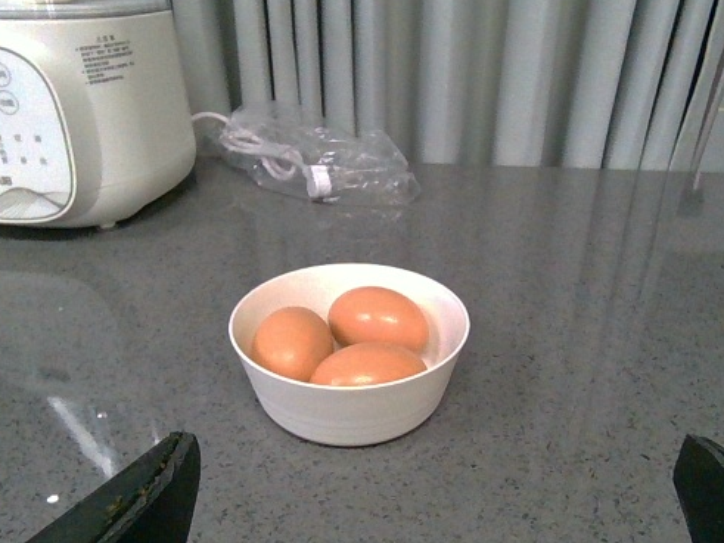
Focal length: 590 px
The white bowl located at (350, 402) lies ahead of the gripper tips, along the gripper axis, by 125 millimetres.
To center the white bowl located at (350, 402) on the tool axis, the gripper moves 21 millimetres to the left and 87 millimetres down.
